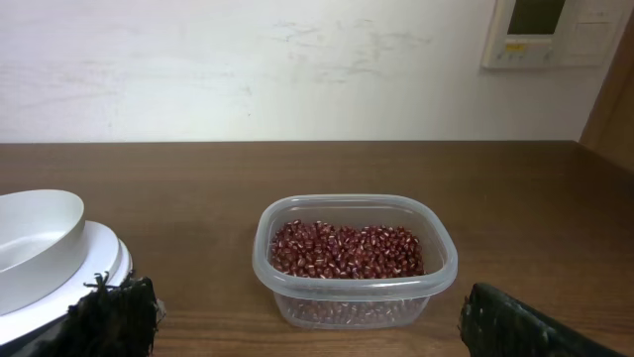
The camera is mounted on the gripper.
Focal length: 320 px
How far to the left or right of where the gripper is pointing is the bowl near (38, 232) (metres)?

left by 0.266 m

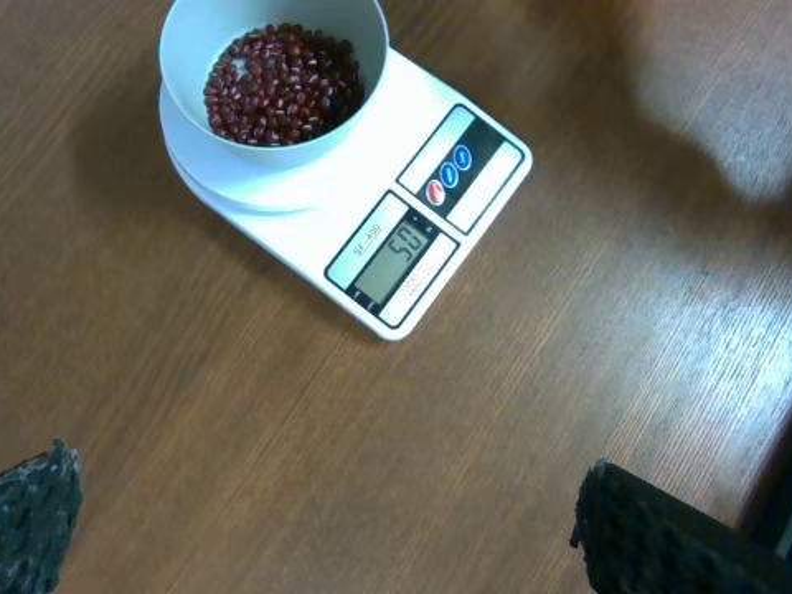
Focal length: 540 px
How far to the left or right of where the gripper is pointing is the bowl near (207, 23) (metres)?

left by 0.075 m

